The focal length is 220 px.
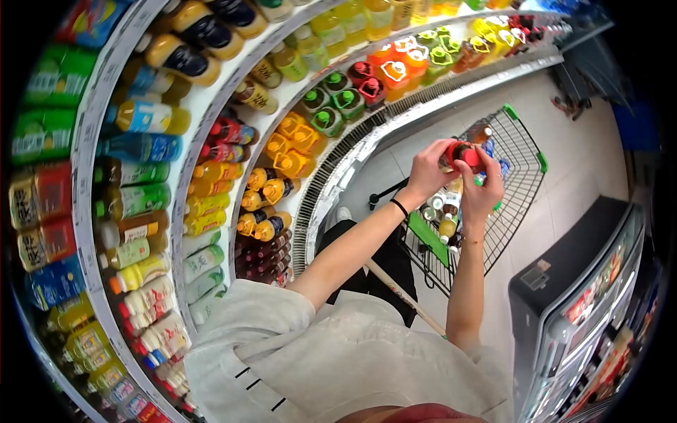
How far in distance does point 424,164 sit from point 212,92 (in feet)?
1.54

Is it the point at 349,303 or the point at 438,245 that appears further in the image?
the point at 438,245

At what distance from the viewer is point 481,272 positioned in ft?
1.17

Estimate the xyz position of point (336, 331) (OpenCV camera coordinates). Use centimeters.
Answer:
(-0.2, 16.3, 26.1)

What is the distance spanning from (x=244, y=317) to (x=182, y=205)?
15.10 inches

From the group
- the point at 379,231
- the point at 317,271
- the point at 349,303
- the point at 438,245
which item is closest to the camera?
the point at 317,271

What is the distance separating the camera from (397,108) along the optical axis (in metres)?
0.95

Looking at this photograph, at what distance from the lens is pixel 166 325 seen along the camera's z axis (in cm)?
43.7

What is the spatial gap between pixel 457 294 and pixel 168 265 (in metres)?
0.72

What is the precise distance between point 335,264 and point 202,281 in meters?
0.59

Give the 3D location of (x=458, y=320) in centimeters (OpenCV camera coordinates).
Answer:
(25.4, 22.9, 36.0)

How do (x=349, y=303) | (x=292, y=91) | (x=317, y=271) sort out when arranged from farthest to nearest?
(x=292, y=91) > (x=349, y=303) > (x=317, y=271)

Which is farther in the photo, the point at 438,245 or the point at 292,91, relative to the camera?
the point at 438,245

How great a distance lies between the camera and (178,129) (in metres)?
0.36

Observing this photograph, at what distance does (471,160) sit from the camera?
1.051 ft

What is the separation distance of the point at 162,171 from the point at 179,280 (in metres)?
0.32

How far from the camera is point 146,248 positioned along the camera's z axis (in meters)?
0.36

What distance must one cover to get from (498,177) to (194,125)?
0.61 m

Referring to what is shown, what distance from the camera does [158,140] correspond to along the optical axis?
0.31 metres

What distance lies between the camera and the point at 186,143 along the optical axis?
38.6cm

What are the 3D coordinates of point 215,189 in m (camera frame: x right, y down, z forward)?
(-0.394, -0.069, 0.621)

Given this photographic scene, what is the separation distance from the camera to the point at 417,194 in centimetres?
42.0
